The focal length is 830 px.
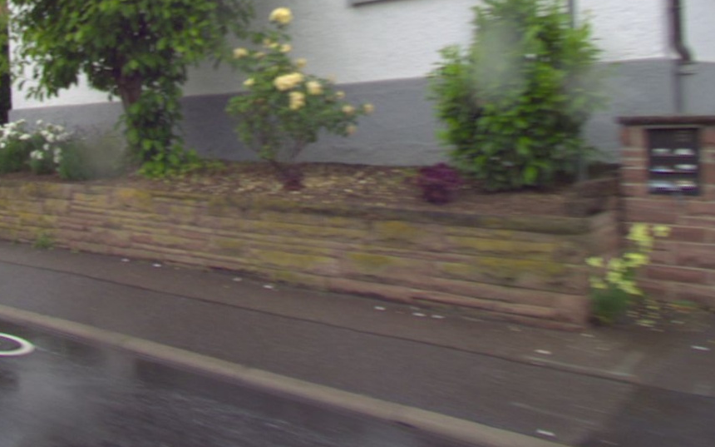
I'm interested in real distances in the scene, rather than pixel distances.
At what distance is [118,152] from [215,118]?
1.41 metres

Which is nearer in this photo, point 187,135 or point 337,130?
point 337,130

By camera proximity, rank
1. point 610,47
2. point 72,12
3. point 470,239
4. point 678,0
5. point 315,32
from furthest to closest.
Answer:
1. point 315,32
2. point 72,12
3. point 678,0
4. point 610,47
5. point 470,239

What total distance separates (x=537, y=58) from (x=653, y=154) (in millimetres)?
1637

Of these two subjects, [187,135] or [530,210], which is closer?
[530,210]

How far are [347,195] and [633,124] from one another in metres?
2.45

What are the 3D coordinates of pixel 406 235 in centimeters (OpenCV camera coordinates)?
(32, 7, 605)

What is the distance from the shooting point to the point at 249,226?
268 inches

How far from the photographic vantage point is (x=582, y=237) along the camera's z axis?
5.50 meters

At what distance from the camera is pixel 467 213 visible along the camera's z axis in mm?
5967

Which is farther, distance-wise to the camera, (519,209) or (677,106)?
(677,106)

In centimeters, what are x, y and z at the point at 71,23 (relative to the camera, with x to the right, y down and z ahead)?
(-277, -187, 765)

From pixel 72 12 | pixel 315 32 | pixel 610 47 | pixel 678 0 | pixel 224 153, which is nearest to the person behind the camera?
pixel 610 47

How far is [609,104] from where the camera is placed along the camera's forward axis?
641 cm

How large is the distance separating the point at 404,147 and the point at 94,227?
313 centimetres

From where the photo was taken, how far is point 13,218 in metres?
8.58

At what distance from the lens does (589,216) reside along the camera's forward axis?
559 centimetres

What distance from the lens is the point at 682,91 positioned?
23.5ft

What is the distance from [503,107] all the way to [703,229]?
142 cm

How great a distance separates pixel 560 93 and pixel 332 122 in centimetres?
213

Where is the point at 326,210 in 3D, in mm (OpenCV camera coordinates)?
(-248, -100, 6443)

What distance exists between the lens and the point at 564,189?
658cm

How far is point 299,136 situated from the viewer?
7.38 meters
